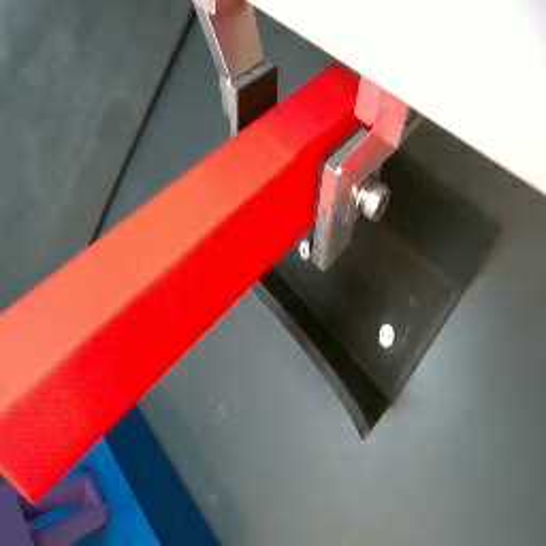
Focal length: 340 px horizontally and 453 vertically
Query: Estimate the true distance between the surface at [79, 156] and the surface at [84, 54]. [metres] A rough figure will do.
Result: 0.08 m.
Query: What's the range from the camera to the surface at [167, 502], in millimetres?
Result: 281 mm.
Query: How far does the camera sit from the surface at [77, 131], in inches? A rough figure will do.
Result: 14 in.
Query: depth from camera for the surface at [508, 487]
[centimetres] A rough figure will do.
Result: 19 cm.
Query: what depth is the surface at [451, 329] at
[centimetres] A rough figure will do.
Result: 21 cm.
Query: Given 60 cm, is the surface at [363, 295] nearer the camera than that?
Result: Yep.
